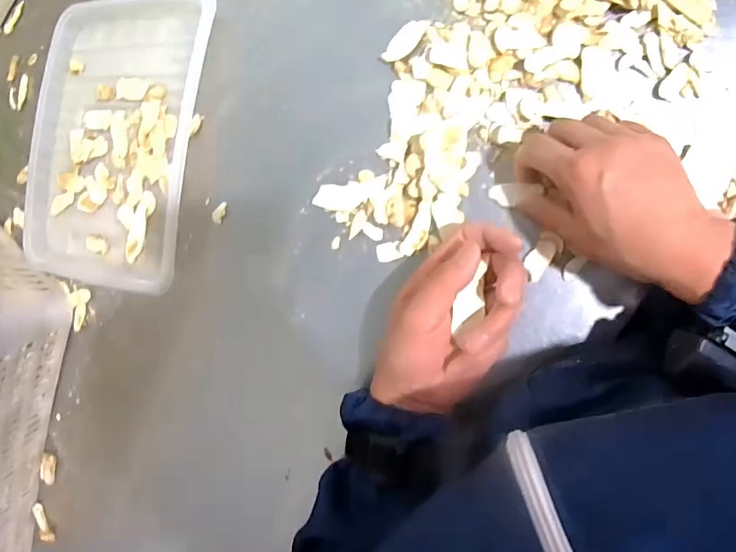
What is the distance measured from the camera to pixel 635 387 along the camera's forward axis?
32.8 centimetres

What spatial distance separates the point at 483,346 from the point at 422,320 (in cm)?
4.3

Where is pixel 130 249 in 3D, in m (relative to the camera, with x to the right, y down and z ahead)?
(-0.215, -0.023, 0.460)

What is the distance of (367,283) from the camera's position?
1.384 feet

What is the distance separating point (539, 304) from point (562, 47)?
194mm

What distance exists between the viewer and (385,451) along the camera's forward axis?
14.58 inches

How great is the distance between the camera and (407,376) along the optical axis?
36.9 centimetres

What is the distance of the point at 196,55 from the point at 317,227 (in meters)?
0.180

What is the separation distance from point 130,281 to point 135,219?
55mm

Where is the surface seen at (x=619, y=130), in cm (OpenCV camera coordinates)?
(15.7, -9.4, 31.3)

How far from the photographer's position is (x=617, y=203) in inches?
11.35

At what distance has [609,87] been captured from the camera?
0.360 m

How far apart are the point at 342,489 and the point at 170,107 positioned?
34.4 cm

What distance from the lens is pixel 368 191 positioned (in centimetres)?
41.5

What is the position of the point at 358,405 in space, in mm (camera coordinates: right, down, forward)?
(-8, 90, 378)

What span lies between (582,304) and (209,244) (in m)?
0.307

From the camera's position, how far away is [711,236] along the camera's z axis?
0.267 m

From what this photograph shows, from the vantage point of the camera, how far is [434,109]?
39.3 cm
